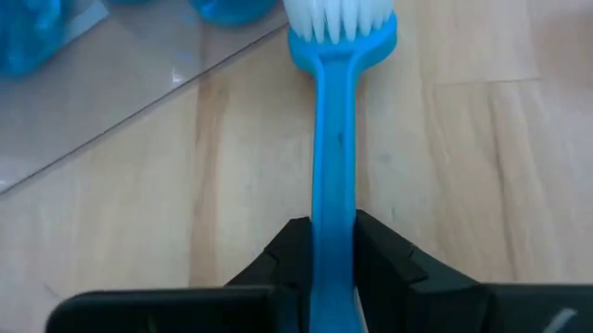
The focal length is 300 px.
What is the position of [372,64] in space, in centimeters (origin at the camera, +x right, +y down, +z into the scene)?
(2.8, -4.1, 11.6)

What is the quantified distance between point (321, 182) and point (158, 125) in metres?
0.080

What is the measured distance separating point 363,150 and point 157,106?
0.301 feet

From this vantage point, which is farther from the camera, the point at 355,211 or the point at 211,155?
the point at 211,155

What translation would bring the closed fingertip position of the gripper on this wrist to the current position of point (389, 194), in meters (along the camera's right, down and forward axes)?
(0.026, -0.009, 0.009)

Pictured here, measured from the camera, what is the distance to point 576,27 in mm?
125

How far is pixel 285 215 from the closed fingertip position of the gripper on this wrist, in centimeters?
1.9

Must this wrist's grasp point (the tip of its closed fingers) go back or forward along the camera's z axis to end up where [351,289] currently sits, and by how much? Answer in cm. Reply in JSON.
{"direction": "back", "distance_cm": 2.1}

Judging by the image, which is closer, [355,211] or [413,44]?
[355,211]

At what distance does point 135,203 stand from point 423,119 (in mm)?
125

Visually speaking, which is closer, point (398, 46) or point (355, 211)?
point (355, 211)

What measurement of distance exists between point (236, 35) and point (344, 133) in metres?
0.073

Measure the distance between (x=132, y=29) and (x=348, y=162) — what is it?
0.397ft

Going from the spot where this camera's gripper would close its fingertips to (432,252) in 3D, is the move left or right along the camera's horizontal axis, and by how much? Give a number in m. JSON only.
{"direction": "right", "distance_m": 0.040}

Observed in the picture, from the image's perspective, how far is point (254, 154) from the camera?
0.126 m

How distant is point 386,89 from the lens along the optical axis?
0.126 m

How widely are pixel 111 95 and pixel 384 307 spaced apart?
5.48 inches

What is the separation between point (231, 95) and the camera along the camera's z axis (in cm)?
13.1

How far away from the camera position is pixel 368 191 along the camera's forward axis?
119 millimetres

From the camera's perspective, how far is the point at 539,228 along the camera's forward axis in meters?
0.112

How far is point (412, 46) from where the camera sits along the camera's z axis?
0.129m

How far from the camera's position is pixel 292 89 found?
0.425 ft

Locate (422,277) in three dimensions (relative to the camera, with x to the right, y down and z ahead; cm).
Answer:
(2.5, 2.2, 6.0)

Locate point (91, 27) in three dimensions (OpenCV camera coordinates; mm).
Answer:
(-98, -68, 141)

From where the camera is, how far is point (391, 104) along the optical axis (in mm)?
125
